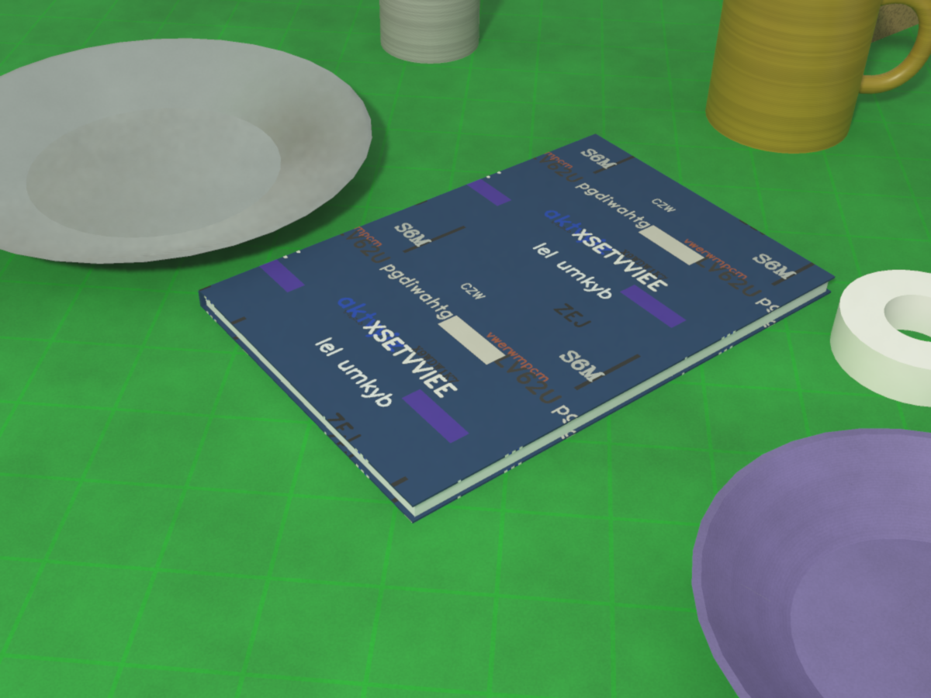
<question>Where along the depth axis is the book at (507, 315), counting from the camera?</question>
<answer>Maybe 50.7 cm.</answer>
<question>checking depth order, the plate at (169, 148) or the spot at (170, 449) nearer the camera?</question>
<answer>the spot at (170, 449)</answer>
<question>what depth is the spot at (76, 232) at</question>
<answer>The spot at (76, 232) sits about 55.7 cm away.</answer>
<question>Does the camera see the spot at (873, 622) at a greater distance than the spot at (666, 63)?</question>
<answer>no</answer>
